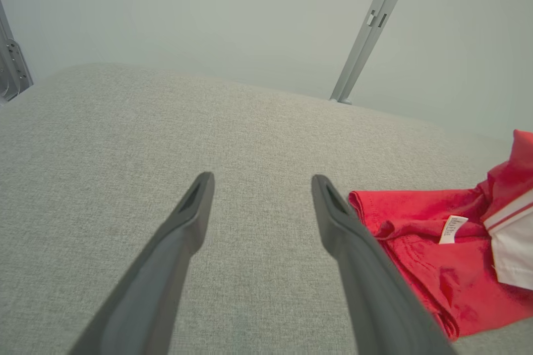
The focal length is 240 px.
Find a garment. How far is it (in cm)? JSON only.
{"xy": [474, 304], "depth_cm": 19.9}
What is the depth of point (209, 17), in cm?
61.4
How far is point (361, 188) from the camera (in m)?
0.28
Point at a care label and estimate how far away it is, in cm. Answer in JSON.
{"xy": [456, 222], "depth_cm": 22.8}
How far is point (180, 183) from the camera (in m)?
0.23
